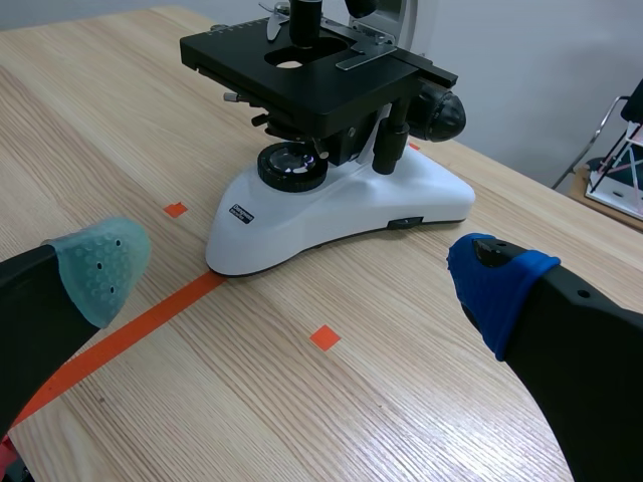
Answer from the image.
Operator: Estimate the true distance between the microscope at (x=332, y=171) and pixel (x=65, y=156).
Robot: 12.9 inches
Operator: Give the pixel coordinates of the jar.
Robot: I can't see the jar here.
